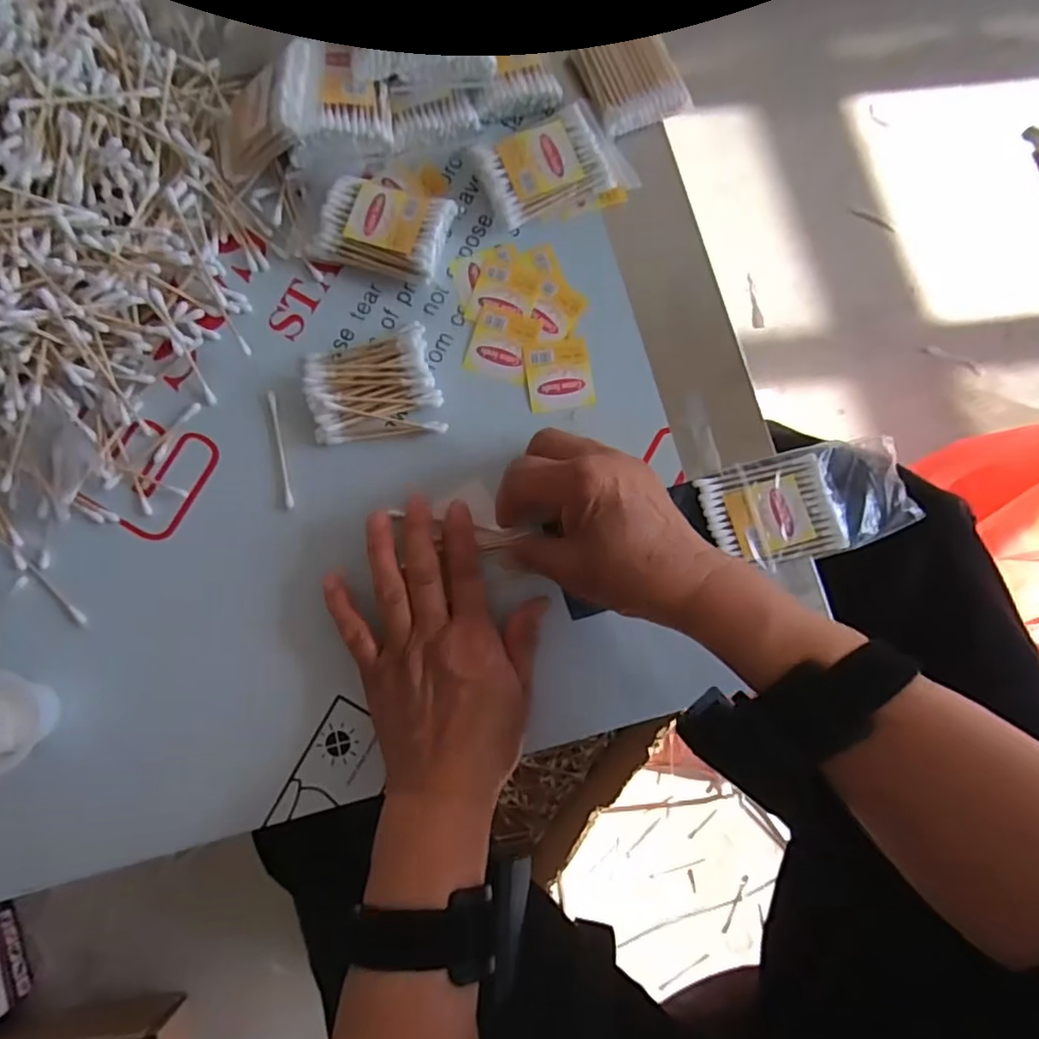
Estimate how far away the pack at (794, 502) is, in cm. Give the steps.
Endpoints: (706, 530), (900, 477)
Physical size ≈ 11.7 cm
Apparent size = √((900 − 706)² + (530 − 477)²) = 201 px
Focal length ≈ 620 px
Distance from the camera = focal length × physical size ÷ apparent size = 620 × 11.7 ÷ 201 = 36.1 cm
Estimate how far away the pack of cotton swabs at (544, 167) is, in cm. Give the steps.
Endpoints: (488, 199), (615, 143)
Physical size ≈ 8.7 cm
Apparent size = √((615 − 488)² + (199 − 143)²) = 139 px
Distance from the camera = focal length × physical size ÷ apparent size = 620 × 8.7 ÷ 139 = 38.8 cm
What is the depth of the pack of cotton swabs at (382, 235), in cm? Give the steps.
Endpoints: (319, 212), (445, 244)
Physical size ≈ 8.0 cm
Apparent size = √((445 − 319)² + (244 − 212)²) = 130 px
Distance from the camera = focal length × physical size ÷ apparent size = 620 × 8.0 ÷ 130 = 38.2 cm
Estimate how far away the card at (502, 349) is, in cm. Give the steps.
Endpoints: (514, 310), (492, 377)
Physical size ≈ 4.3 cm
Apparent size = √((514 − 492)² + (377 − 310)²) = 71 px
Distance from the camera = focal length × physical size ÷ apparent size = 620 × 4.3 ÷ 71 = 37.5 cm
